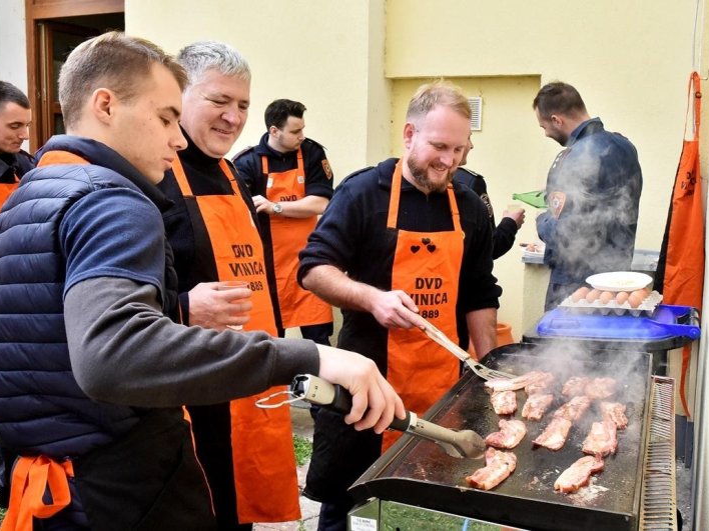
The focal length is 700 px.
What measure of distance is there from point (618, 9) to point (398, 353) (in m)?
3.55

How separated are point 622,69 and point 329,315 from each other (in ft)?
9.86

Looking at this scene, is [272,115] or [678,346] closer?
[678,346]

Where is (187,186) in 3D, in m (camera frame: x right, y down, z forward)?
(-0.64, -0.30, 2.70)

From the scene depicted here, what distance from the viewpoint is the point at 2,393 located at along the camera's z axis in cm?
170

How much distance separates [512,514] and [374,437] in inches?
55.6

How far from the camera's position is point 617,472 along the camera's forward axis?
196 cm

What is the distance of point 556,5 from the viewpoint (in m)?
5.39

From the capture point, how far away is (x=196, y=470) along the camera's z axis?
6.32 ft

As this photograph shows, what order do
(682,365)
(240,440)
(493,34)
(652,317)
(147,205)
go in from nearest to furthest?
(147,205) → (240,440) → (652,317) → (682,365) → (493,34)

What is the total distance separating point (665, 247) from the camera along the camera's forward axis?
15.1 ft

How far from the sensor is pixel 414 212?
10.5ft

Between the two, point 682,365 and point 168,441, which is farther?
point 682,365

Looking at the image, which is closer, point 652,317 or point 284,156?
point 652,317

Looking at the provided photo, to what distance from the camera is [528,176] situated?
581 centimetres

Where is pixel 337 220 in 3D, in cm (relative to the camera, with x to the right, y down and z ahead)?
(-7, -20, 314)

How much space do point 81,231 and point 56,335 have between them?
0.94 ft

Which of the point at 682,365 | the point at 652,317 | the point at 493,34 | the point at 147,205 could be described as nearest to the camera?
the point at 147,205

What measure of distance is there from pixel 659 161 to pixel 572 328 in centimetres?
262

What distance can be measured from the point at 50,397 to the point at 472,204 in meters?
2.21

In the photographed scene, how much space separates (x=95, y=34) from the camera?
890 centimetres

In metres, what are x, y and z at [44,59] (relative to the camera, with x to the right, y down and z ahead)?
(-3.66, -2.44, 8.37)

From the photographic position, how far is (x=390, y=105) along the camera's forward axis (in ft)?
20.8
